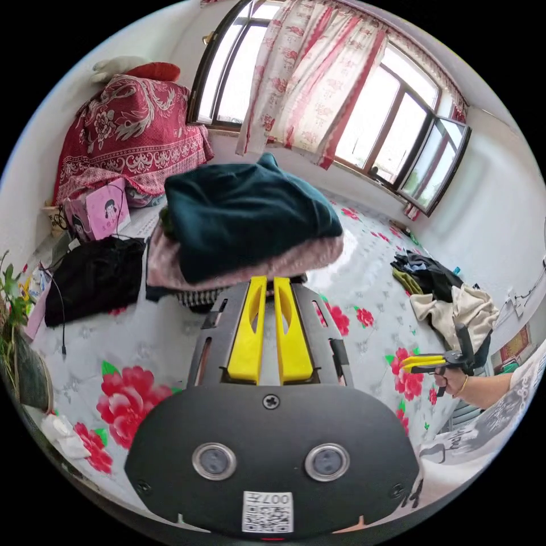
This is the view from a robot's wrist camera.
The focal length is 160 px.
From point column 358, row 285, how far is point column 315, row 276 in cm? Answer in JSON. -> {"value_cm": 24.2}
Quick one: depth of point column 315, row 276 in cm? Answer in JSON. -> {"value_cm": 68.2}
For this image, is the camera closer to point column 287, row 160 or not, when compared with the flowered bed at column 364, row 267? Answer in JSON. -> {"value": false}
Let me check the distance from point column 416, row 274 to the flowered bed at column 364, row 267. [cm] Answer in JSON. -> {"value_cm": 49.7}
I need the actual distance from point column 408, row 221 to point column 416, row 261, not the on-screen one. [cm] Answer in JSON. -> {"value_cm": 161.8}
